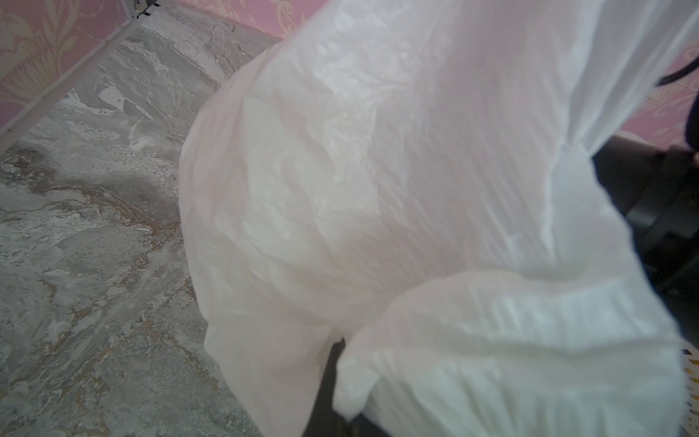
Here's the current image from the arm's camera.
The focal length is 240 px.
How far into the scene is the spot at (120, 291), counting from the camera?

7.6 in

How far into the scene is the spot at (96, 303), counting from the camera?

7.3 in

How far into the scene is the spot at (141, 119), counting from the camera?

10.5 in

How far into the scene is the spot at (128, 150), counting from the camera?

9.7 in

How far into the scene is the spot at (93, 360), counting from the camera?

6.7 in

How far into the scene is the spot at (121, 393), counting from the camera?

6.6 in

